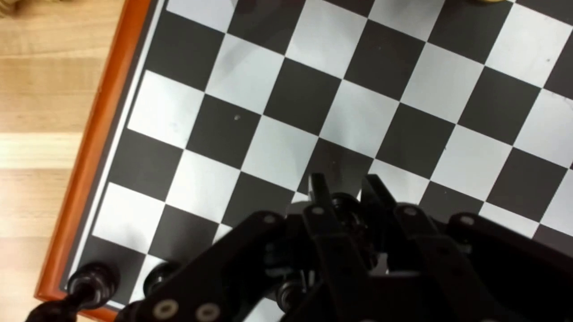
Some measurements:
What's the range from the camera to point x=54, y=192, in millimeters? I'd say 241 millimeters.
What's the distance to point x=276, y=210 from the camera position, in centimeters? I'd estimate 22.1 centimeters.
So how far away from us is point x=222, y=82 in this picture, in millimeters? Close to 209 millimeters.
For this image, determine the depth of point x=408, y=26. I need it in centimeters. Somewhere near 20.3 centimeters.
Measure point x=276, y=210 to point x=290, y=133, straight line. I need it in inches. Somewhere around 2.1 inches.
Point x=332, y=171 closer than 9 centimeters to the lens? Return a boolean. false
